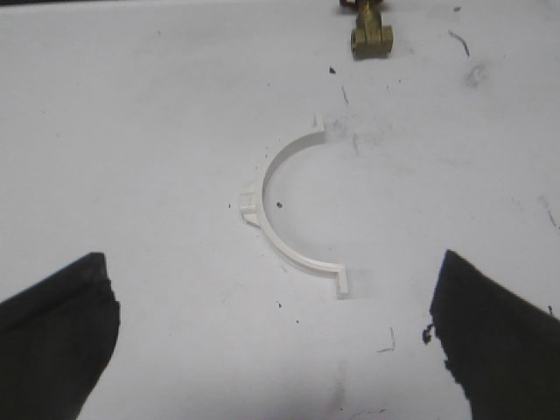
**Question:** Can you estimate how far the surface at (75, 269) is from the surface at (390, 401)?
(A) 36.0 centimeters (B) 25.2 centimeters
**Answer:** (B) 25.2 centimeters

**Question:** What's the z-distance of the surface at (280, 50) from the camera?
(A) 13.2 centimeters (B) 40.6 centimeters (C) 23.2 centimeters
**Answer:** (B) 40.6 centimeters

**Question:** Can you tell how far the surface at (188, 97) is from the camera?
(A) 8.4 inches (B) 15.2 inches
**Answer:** (B) 15.2 inches

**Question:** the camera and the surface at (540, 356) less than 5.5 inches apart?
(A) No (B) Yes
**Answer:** (B) Yes

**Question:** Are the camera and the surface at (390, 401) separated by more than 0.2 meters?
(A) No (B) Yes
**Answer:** (B) Yes

